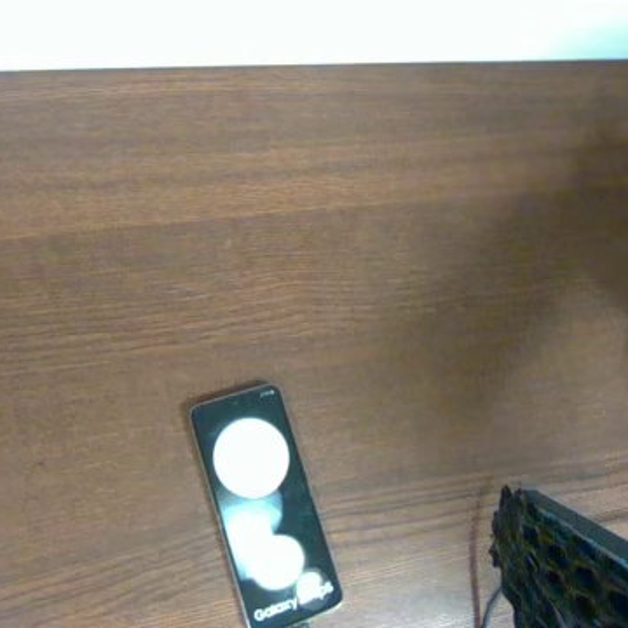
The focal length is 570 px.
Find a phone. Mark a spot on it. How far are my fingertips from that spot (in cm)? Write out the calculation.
Where the fingertips would meet: at (237, 515), depth ≈ 9.5 cm
Phone: at (286, 581), depth ≈ 40.2 cm
Forward = object depth - fingertip depth = 40.2 - 9.5 = 30.7 cm
Right of the fingertips ≈ 3.2 cm
Down from the fingertips ≈ 15.6 cm
Distance = √(forward² + right² + down²) = √(30.7² + 3.2² + 15.6²) = 34.6 cm
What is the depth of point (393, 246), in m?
0.497
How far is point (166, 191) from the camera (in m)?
0.467
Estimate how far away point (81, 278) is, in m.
0.434
